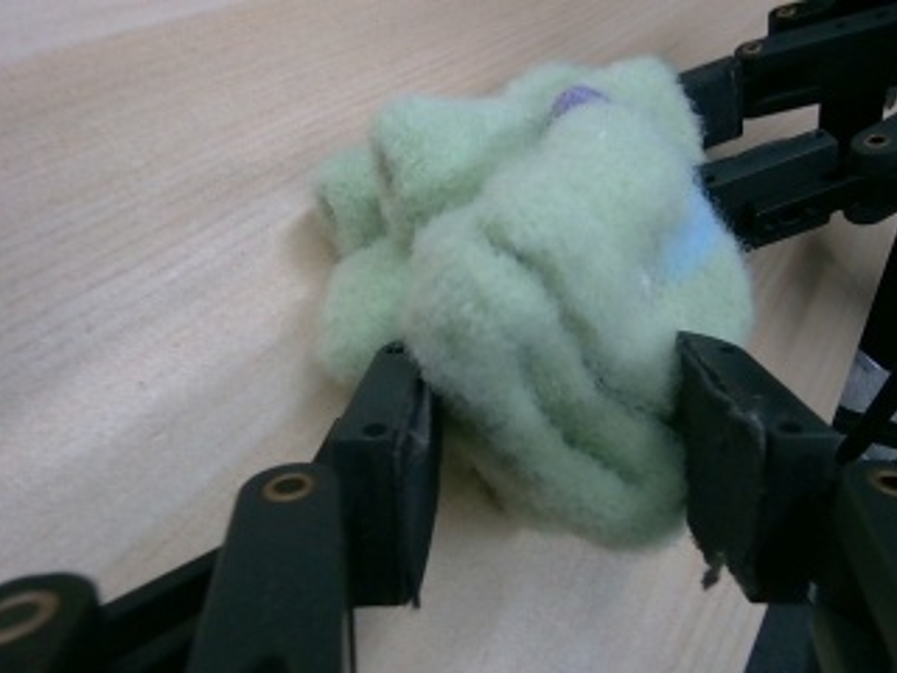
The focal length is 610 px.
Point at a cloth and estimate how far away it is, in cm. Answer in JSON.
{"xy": [548, 281], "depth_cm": 8.3}
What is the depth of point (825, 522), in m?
0.067
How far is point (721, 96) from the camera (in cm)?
17.4
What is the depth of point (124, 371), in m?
0.098
